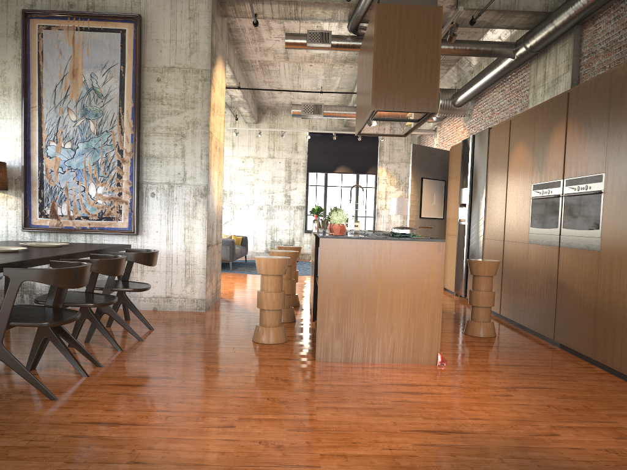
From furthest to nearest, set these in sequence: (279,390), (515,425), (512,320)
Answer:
(512,320)
(279,390)
(515,425)

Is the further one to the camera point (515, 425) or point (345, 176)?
point (345, 176)

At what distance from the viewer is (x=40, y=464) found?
3027mm

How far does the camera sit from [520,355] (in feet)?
19.6

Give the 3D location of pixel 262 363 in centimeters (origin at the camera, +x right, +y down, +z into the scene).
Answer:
(-49, 108, 528)

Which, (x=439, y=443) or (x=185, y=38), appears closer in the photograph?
(x=439, y=443)

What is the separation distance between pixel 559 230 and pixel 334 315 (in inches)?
119

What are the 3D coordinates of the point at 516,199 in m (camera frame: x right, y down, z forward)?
(2.90, -0.75, 7.75)

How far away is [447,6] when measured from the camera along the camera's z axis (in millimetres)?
8115

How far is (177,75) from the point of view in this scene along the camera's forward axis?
7790mm

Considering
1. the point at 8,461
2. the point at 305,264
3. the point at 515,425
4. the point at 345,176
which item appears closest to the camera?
the point at 8,461

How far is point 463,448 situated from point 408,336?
204 centimetres

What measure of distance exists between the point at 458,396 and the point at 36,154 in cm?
664

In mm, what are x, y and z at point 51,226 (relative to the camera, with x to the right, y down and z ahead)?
(-3781, -371, 7821)

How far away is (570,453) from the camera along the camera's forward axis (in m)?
3.41

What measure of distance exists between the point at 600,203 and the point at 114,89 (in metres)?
6.42

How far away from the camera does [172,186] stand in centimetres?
788

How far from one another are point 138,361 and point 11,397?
126 centimetres

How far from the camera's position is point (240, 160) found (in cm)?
1893

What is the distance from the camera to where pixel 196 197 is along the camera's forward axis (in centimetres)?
790

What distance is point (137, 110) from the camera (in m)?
7.68

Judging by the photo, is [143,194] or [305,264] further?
[305,264]

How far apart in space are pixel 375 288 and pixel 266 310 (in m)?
1.40
